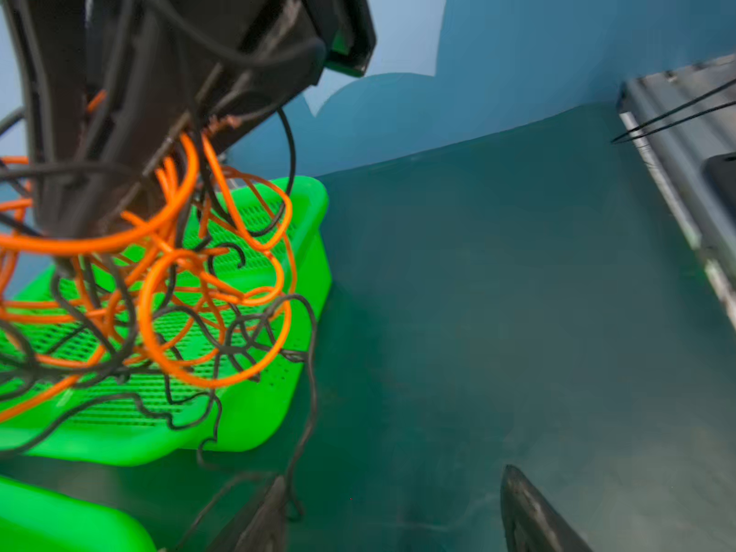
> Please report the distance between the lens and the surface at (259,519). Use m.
~0.073 metres
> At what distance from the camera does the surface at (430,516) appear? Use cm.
~17.0 centimetres
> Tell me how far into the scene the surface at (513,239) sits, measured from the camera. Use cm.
~29.4 centimetres
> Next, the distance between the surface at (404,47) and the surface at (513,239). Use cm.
~32.5 centimetres
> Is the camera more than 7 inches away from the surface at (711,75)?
yes
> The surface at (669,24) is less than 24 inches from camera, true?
yes
